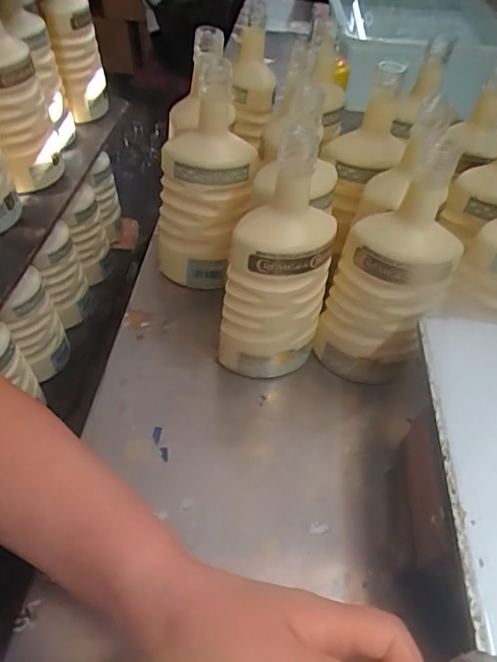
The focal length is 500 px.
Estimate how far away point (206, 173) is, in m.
0.496
